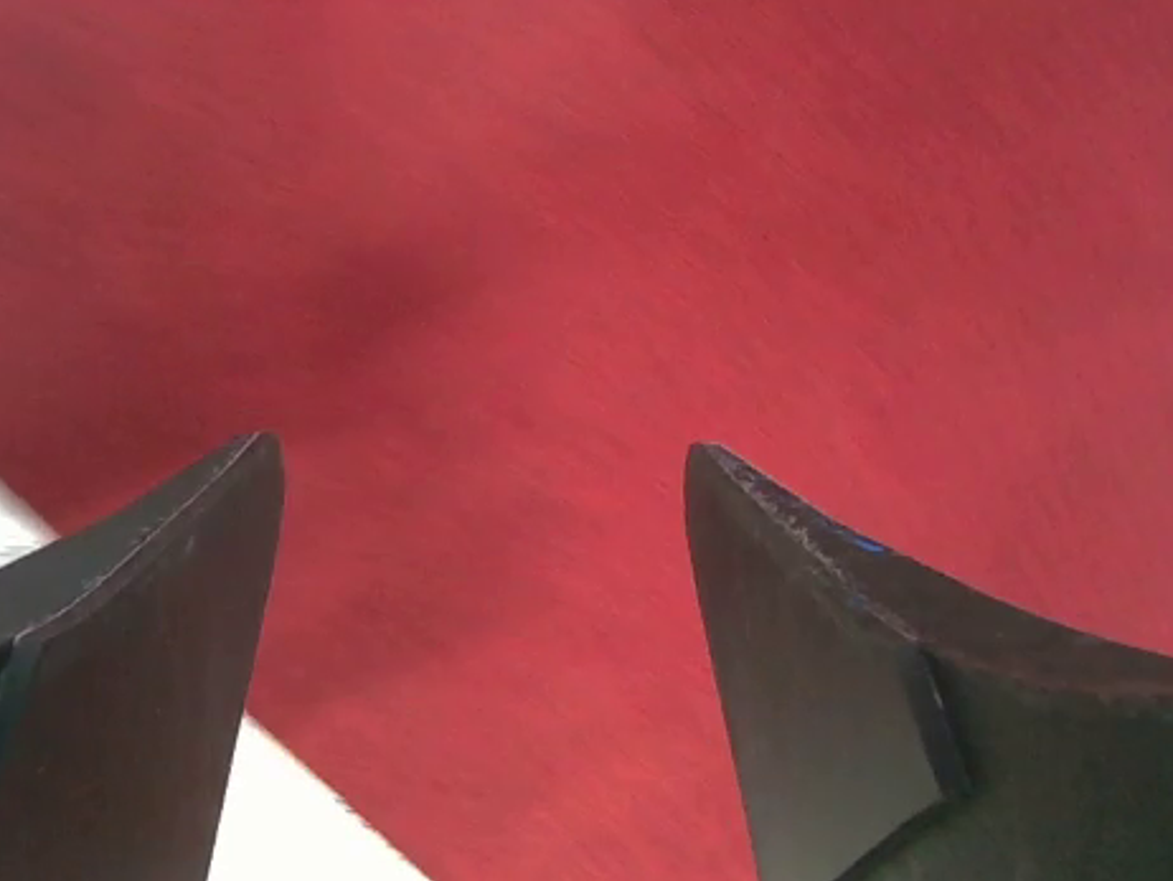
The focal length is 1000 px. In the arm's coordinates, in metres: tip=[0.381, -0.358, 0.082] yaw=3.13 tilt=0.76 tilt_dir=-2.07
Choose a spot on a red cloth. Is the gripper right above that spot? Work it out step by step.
Red cloth: pixel (488, 110)
Where the gripper would land: (367, 375)
Offset right in the image ≈ 0.025 m
Offset up in the image ≈ 0.051 m
Image right, in the arm's axes = (cos(yaw), sin(yaw)) = (cos(3.13), sin(3.13)) = (-1.000, 0.012)
Image up, in the arm's axes = (-sin(yaw), cos(yaw)) = (-0.012, -1.000)
Move = offset right × image right + offset up × image up = 0.025 × (-1.000, 0.012) + 0.051 × (-0.012, -1.000) = (-0.026, -0.051) m
Target = tip + move = (0.381, -0.358) + (-0.026, -0.051) = (0.355, -0.409) m
Distance to move = √((-0.026)² + (-0.051)²) = 0.057 m
Lined up (within 0.02 m)? 0.057 ≥ 0.02, so no
